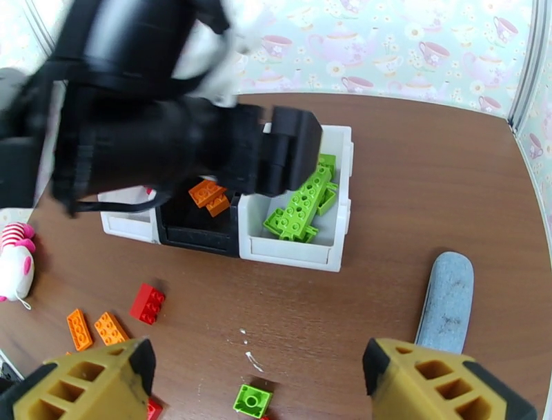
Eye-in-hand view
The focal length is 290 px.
Depth estimate for the spot at pixel (444, 159), please. (Unit: inches)

That's 15.7 in.

What's the depth of the spot at pixel (197, 12) in this frame in inches?

That's 3.7 in.

Give me the range from the camera to the spot at pixel (392, 388). (Unit: inches)

About 2.7 in.

I need to know if the spot at pixel (342, 190) is closer than 17 in to the camera.

yes

Need depth of the spot at pixel (92, 83) from the camera. (Unit: inches)

3.7 in.

Compute the depth of the spot at pixel (241, 136) in camera coordinates. (Unit: inches)

I'd estimate 7.4 in.

